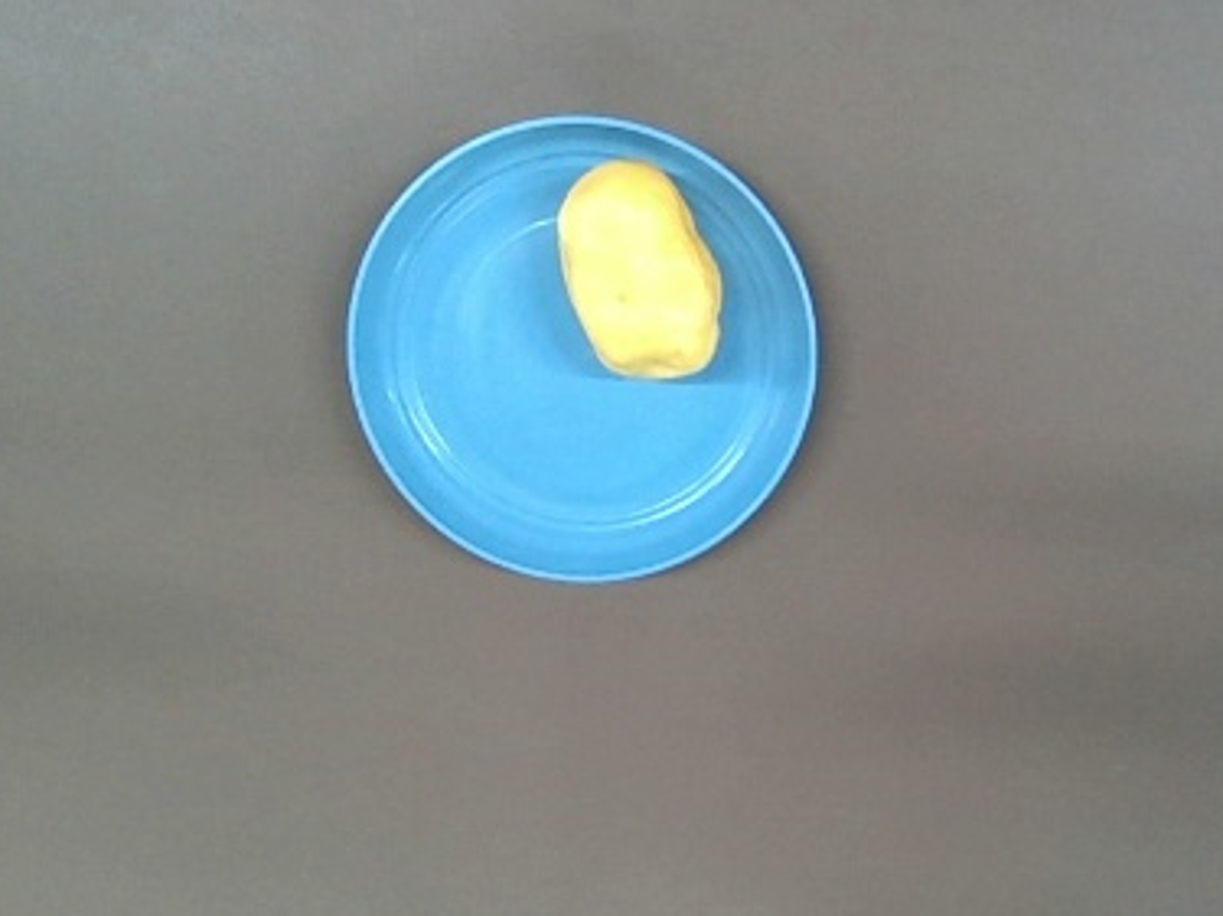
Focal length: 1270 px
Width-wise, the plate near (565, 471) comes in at 8 in.
